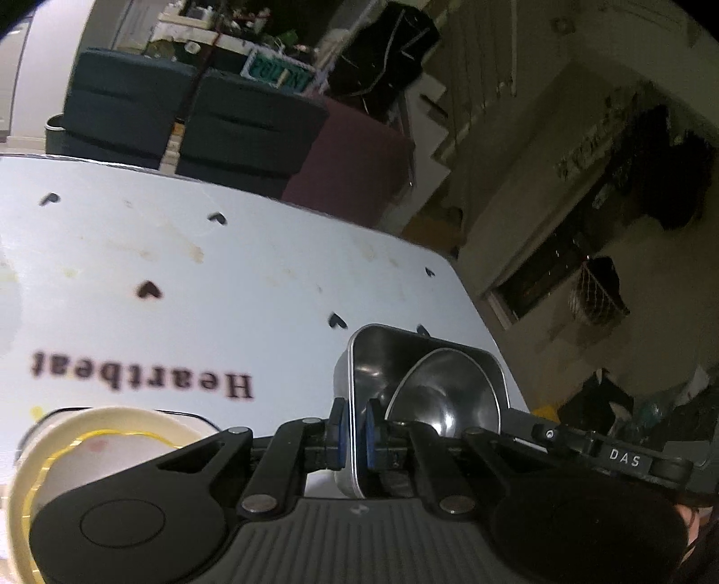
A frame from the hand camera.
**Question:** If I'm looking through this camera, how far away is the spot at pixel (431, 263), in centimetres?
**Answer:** Roughly 63.7 cm

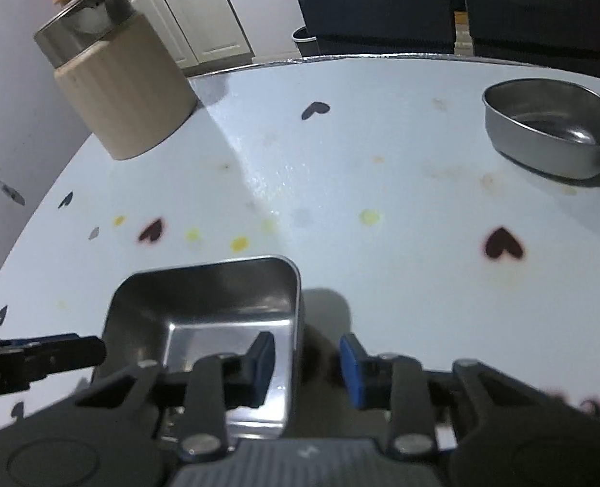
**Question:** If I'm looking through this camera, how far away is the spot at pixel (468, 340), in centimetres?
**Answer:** Roughly 16.8 cm

